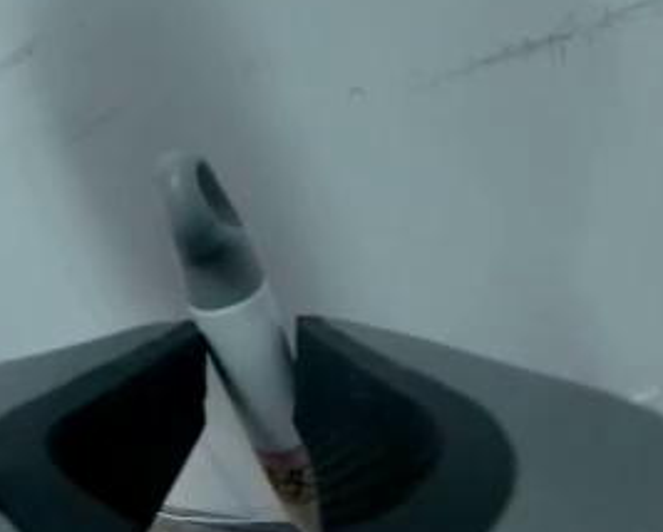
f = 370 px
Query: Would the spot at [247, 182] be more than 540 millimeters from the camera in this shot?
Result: No
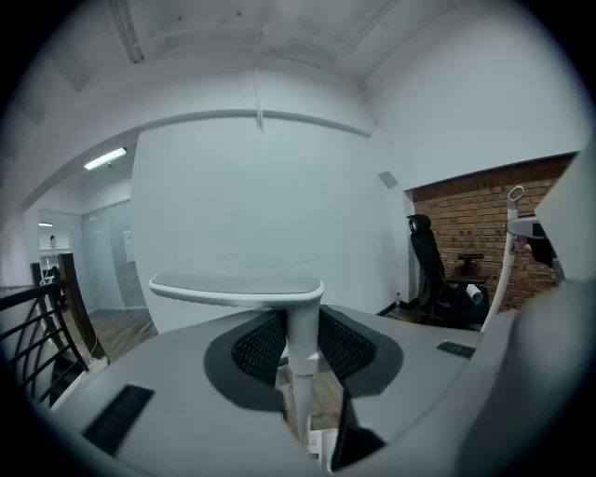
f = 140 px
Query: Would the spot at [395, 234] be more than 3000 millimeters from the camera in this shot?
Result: No
